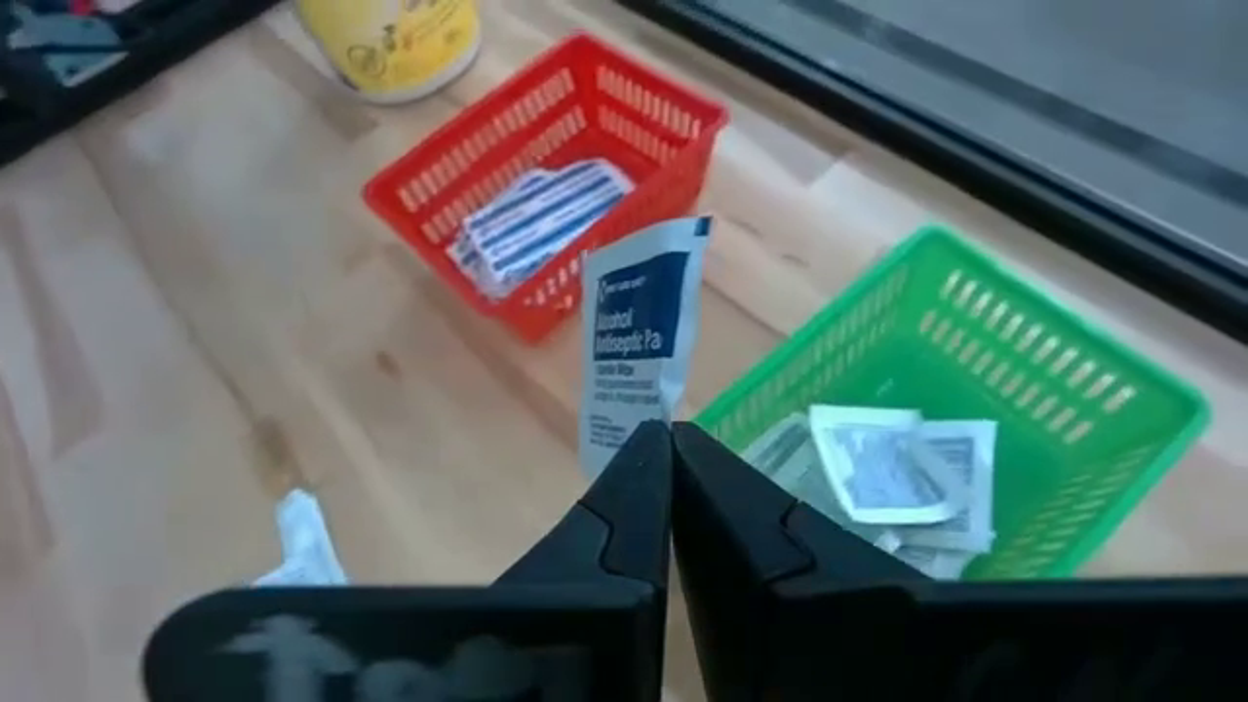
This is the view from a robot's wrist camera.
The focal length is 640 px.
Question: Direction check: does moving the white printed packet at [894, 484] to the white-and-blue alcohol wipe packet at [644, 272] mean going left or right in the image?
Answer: left

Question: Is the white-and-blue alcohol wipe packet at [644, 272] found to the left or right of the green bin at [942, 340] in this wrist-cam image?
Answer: left

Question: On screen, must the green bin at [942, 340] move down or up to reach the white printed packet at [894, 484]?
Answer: down

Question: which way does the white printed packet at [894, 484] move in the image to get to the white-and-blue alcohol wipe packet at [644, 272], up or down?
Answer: up

